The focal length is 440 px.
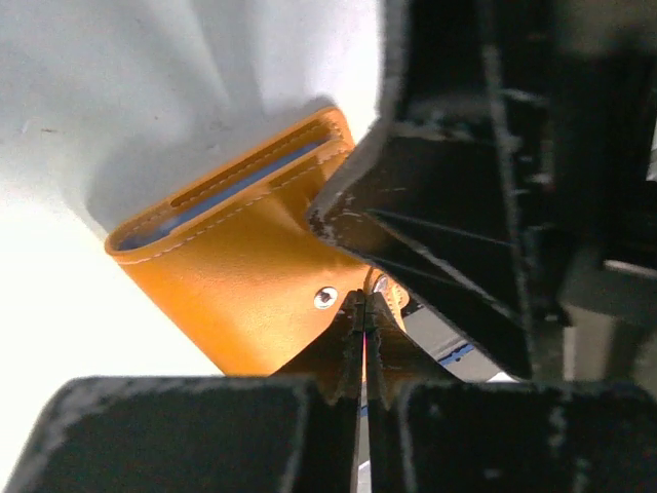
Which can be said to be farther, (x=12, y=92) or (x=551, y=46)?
(x=12, y=92)

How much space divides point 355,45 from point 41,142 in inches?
3.33

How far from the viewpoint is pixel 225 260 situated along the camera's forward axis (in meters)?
0.13

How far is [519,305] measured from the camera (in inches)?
3.01

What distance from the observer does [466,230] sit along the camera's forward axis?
0.287 ft

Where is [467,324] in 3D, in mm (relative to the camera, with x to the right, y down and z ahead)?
(33, 18, 101)

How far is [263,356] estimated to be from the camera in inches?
6.15

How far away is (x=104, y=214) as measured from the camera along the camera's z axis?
0.12 m

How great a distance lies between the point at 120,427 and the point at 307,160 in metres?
0.10

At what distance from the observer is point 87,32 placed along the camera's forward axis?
0.330ft

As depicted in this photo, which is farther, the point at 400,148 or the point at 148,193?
the point at 148,193

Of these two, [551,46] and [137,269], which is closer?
[551,46]

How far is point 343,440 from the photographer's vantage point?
5.0 centimetres

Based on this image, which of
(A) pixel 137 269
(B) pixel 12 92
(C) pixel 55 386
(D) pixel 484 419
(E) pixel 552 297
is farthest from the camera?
(C) pixel 55 386

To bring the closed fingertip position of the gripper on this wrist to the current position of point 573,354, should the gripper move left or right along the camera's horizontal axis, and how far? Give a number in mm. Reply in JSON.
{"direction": "right", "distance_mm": 19}

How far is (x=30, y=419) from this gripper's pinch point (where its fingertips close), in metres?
0.11

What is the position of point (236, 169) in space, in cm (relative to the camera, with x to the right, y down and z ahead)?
(-2.6, -2.2, 13.1)

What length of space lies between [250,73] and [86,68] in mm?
38

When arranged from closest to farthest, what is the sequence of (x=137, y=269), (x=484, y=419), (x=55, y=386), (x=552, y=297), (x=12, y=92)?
(x=484, y=419) < (x=552, y=297) < (x=12, y=92) < (x=137, y=269) < (x=55, y=386)

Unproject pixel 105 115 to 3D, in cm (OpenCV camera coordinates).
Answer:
(-5.3, -3.1, 11.1)

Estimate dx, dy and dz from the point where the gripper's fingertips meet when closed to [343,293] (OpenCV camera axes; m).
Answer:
(-0.007, -0.003, 0.008)

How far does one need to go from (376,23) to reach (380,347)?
94 millimetres

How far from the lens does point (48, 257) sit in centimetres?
12.4

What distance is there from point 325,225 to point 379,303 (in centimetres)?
2.8

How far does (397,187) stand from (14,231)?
9.6cm

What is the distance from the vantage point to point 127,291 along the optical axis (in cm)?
14.1

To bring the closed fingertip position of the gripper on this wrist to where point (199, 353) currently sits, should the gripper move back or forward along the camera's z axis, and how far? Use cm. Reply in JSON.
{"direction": "forward", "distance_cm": 2.0}
